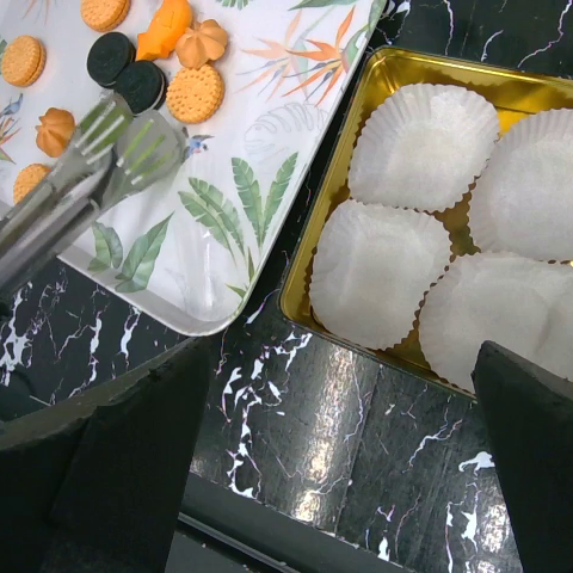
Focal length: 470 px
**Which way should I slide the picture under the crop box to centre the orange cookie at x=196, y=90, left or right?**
right

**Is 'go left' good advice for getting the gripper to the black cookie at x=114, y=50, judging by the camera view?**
yes

